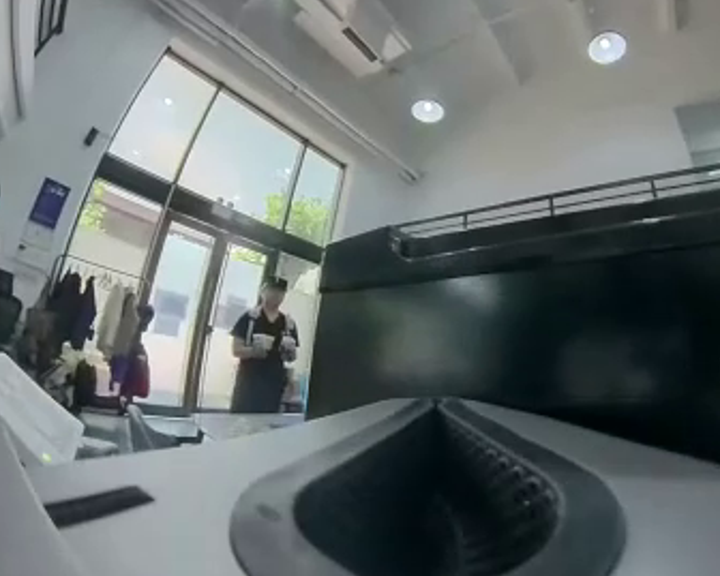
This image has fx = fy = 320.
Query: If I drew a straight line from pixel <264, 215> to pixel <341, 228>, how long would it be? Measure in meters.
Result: 1.31 meters.
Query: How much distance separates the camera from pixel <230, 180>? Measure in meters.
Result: 4.59 meters.
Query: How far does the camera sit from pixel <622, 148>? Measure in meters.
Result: 3.46 meters.
